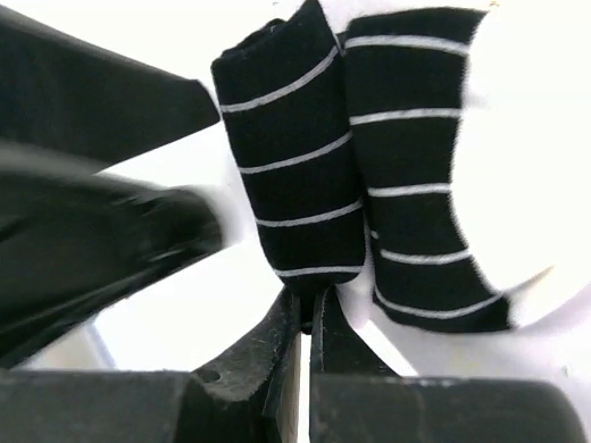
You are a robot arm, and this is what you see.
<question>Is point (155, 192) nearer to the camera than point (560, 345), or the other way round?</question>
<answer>point (155, 192)</answer>
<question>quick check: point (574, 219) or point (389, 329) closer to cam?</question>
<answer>point (574, 219)</answer>
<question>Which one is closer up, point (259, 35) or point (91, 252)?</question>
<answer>point (91, 252)</answer>
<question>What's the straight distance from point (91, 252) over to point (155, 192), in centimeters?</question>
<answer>approximately 1.6 cm</answer>
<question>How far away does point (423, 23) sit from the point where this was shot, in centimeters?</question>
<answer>approximately 9.7 cm</answer>
